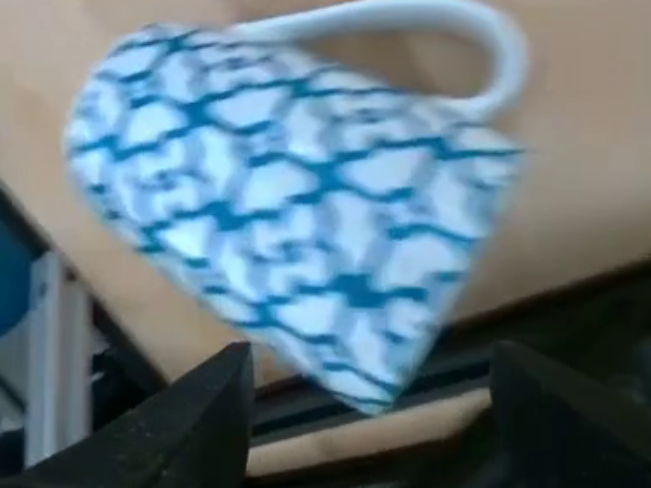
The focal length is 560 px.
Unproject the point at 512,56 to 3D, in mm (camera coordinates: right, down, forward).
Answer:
(51, -51, 156)

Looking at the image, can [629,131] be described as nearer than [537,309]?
Yes

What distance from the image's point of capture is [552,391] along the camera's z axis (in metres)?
0.083

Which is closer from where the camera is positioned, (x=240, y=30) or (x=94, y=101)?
(x=94, y=101)

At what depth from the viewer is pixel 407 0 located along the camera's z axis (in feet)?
0.541

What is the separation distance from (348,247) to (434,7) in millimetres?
82

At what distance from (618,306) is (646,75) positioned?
2.65 inches

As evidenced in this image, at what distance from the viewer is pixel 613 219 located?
18.3 centimetres

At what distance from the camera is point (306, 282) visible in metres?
0.132

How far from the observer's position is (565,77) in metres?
0.168

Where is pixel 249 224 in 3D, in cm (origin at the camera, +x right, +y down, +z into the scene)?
(-1.8, -0.4, 13.4)

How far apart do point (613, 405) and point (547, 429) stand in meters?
0.011

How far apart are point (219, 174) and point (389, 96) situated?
0.150 ft

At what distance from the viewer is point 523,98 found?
0.572 feet

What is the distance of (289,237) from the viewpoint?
0.131 m

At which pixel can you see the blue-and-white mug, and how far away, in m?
(294, 235), 0.131 m

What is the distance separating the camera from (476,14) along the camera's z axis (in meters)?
0.158

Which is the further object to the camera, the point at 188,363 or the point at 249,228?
the point at 188,363
